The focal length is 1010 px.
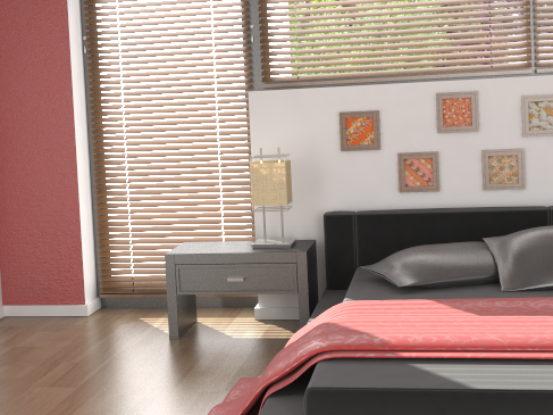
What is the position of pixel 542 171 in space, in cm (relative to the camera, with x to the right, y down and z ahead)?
(130, -18, 506)

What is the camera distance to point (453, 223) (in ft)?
16.3

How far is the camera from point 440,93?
5.08 meters

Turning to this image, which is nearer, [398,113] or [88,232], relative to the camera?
[398,113]

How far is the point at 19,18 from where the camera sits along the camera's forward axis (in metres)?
5.47

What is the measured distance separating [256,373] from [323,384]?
4.36 feet

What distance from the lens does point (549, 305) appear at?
383cm

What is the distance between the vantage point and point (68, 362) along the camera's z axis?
4603mm

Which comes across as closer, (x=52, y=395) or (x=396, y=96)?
(x=52, y=395)

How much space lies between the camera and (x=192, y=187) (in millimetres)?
5604

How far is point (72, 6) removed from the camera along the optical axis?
5.49 metres

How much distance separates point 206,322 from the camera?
5328 mm

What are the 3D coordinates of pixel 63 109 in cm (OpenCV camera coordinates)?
(-118, -54, 549)

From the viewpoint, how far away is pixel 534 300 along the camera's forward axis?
153 inches

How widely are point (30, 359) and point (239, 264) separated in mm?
1084

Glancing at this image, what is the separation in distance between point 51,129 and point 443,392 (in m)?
3.25

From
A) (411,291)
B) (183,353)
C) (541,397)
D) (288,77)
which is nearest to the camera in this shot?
(541,397)

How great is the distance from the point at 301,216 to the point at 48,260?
1474 millimetres

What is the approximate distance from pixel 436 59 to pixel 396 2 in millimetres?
370

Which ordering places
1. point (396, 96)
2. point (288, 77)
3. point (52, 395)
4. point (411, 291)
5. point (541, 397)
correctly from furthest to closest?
point (288, 77)
point (396, 96)
point (411, 291)
point (52, 395)
point (541, 397)

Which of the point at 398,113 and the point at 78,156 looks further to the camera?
the point at 78,156

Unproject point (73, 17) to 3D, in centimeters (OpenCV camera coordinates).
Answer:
(-113, -106, 551)

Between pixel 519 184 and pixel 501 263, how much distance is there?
77 cm
